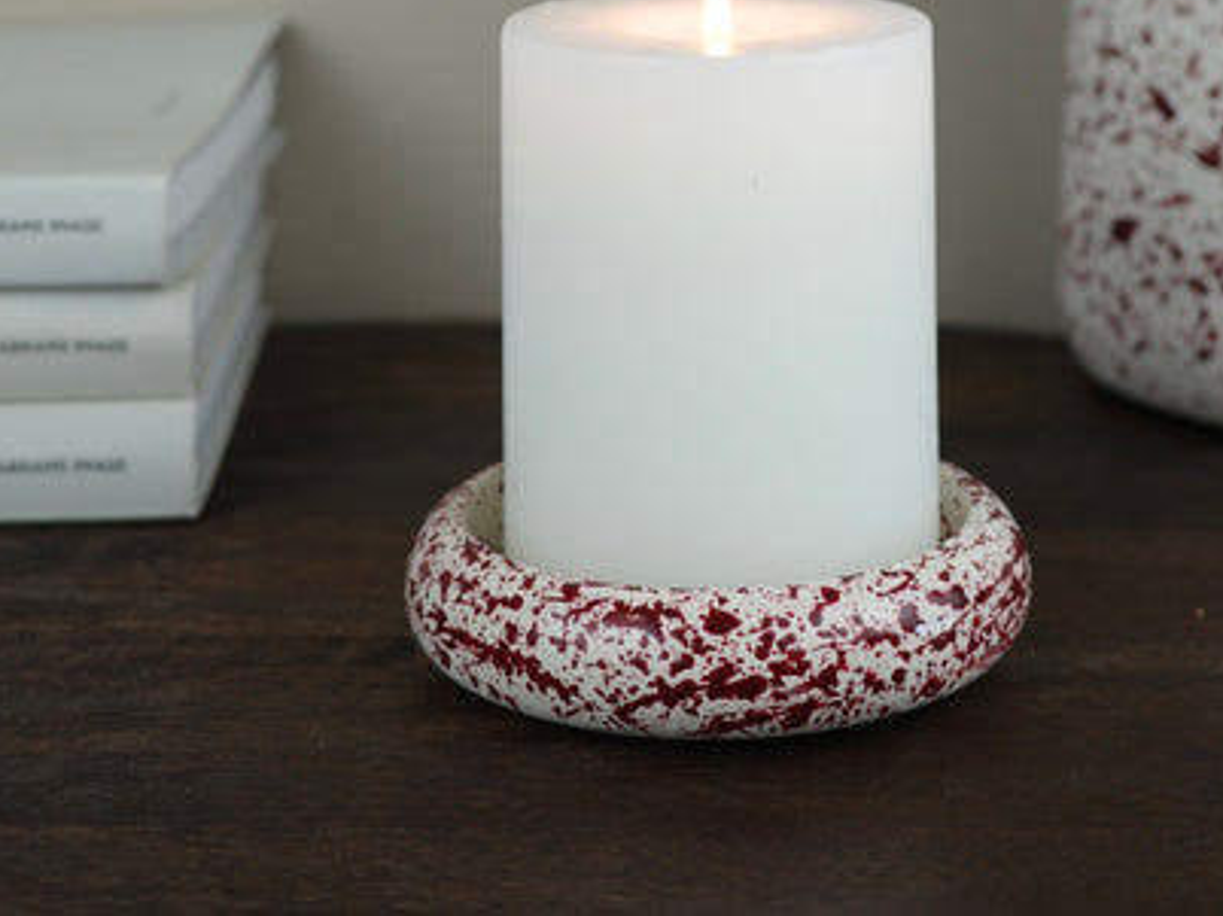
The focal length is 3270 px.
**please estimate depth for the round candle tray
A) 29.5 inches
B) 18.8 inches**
A

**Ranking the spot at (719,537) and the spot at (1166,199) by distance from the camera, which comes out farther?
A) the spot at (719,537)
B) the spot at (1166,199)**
B

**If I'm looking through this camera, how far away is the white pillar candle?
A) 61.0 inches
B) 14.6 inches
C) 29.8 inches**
C

